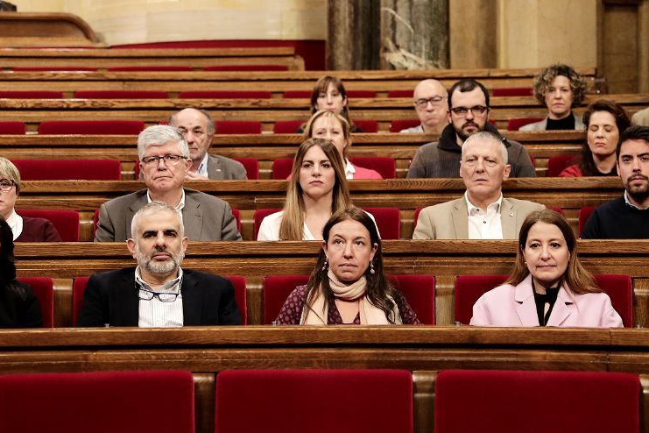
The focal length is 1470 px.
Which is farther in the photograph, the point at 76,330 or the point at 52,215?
the point at 52,215

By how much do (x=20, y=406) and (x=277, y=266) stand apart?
3.74 ft

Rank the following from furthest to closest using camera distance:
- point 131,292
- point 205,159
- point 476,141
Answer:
point 205,159 → point 476,141 → point 131,292

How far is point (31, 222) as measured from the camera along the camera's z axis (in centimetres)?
386

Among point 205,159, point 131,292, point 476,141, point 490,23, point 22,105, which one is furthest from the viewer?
point 490,23

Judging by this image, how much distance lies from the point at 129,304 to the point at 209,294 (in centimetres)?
17

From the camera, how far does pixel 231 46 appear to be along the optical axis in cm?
998

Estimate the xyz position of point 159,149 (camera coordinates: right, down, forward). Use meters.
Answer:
(-0.42, -0.17, 3.78)

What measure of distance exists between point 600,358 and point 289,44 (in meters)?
7.74

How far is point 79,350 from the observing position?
2.48 metres

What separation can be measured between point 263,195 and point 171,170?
592 millimetres

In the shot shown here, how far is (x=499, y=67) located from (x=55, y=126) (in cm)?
391

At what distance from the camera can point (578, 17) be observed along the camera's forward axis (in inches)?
353

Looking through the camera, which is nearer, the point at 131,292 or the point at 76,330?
the point at 76,330

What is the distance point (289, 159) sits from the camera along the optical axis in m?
4.92

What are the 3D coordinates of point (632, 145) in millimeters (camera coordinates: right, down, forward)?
(815, -187, 3913)

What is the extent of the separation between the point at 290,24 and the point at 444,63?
70.9 inches

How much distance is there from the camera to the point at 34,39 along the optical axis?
9778 mm

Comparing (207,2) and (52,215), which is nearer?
(52,215)

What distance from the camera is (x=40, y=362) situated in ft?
8.08

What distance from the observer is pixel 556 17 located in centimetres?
890

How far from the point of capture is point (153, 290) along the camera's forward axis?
311cm

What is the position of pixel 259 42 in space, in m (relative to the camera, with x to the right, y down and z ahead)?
(-0.44, -1.19, 10.01)
